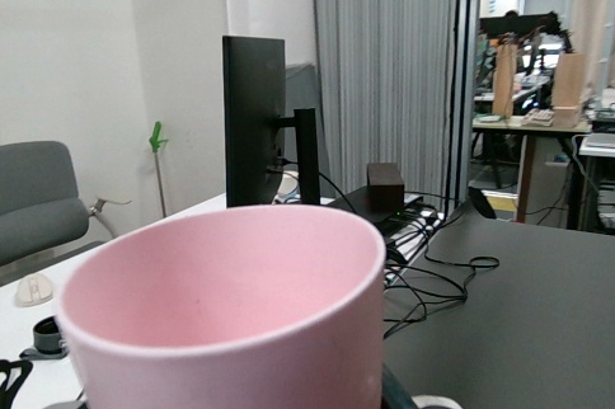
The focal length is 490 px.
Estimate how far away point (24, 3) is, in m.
2.028
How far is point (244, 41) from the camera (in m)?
0.747
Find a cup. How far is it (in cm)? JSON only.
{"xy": [224, 330], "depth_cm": 14.0}
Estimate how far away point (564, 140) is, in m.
2.417
